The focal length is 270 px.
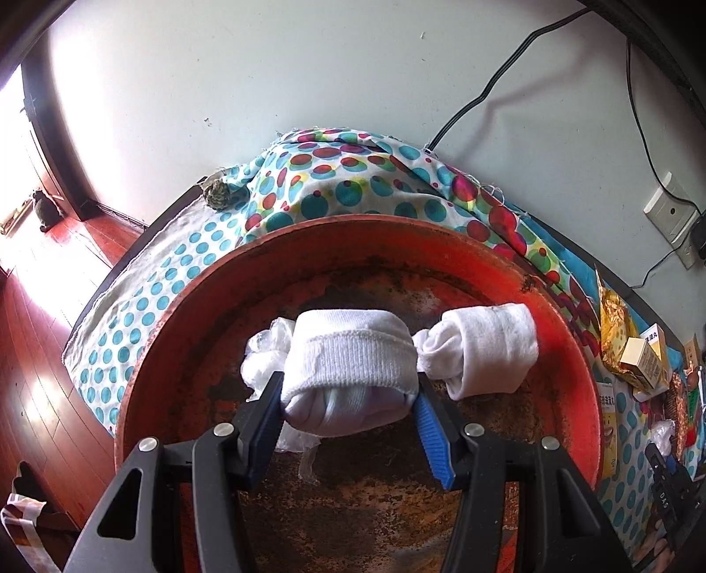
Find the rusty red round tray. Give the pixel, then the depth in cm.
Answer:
(353, 228), 19.2 cm

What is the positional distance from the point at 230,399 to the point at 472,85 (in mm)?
379

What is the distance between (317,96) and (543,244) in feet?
1.116

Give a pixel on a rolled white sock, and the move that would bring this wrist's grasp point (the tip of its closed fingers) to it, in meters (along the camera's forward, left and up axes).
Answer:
(353,352), offset (-0.033, -0.002, 0.017)

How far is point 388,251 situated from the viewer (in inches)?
8.18

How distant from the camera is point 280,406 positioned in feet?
0.317

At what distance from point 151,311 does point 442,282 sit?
38.8 cm

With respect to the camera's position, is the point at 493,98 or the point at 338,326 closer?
the point at 338,326

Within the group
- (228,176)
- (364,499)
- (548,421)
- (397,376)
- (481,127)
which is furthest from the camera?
(228,176)

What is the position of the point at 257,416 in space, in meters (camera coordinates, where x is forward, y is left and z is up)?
(0.082, 0.030, -0.038)

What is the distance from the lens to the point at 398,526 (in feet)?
0.392

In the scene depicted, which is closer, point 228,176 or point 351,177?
point 351,177

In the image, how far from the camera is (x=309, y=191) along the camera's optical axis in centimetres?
21.9

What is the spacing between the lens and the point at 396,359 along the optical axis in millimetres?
100

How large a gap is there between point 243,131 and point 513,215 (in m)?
0.439

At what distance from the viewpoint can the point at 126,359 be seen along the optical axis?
28.2 cm

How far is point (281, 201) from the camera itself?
9.56 inches

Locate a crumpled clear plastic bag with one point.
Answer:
[264,352]

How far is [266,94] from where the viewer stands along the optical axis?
309 mm

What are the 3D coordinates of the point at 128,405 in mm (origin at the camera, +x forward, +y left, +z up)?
(104, 121, -56)
